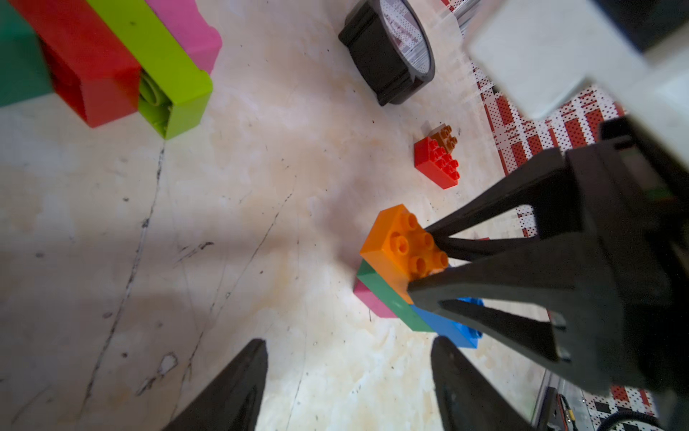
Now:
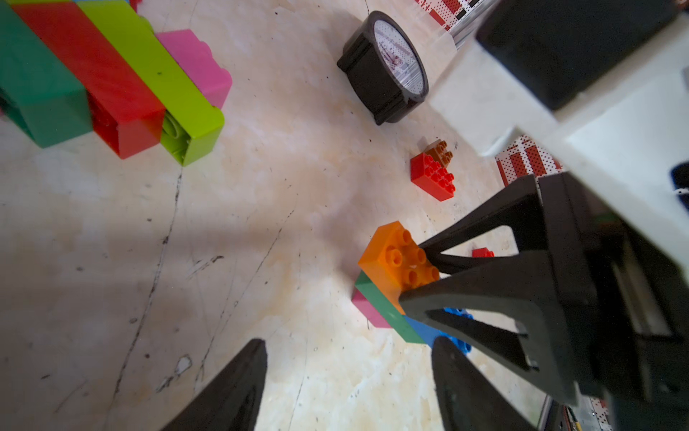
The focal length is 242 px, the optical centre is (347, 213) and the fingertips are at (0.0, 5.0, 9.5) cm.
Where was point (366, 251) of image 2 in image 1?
[368, 238]
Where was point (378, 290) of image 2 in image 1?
[382, 280]
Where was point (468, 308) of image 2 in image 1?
[493, 298]
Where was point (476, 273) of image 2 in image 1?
[504, 260]
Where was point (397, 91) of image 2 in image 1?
[403, 69]
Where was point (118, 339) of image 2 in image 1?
[89, 337]
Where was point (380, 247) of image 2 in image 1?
[383, 233]
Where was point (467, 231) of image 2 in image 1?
[482, 212]
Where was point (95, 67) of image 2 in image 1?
[51, 9]
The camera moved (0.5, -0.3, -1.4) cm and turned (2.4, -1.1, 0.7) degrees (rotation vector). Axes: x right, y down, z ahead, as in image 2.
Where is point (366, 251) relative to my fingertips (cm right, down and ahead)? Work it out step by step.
Match in image 1: (368, 238)
Lens distortion: small
With the camera's turn undone = (368, 238) rotated by (-2.4, 1.1, -0.7) degrees = (373, 248)
Disparity in x = 373 - 366 = 7 px, too small to triangulate
Depth by eye ≈ 15.8 cm
Right of the camera ≈ 1.2 cm
Down from the camera ≈ 2.3 cm
Offset = (right, down, depth) - fingertips = (1.2, 2.3, 15.8) - (0.0, 5.0, 9.5) = (1.2, -2.7, 6.3) cm
Would the fingertips close on that exact spot? no
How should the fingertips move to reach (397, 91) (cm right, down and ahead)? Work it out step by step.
Match in image 1: (403, 69)
Lens distortion: small
With the camera's turn undone = (403, 69) rotated by (-2.4, 1.1, -0.7) degrees = (405, 81)
Disparity in y = 81 - 91 = -10 px
Pixels from centre = 81 - 213 = -132 px
Depth = (focal length × move down - pixels from centre × move ahead) / disparity = (242 × (-0.3) - (-132) × (-1.4)) / (-10) = (-72.6 - 184.8) / (-10) = -257.4 / (-10) = 25.7 cm
Right of the camera ≈ 5.3 cm
Down from the camera ≈ -12.1 cm
Offset = (right, down, depth) - fingertips = (5.3, -12.1, 25.7) - (0.0, 5.0, 9.5) = (5.3, -17.1, 16.2) cm
Would the fingertips close on that exact spot? no
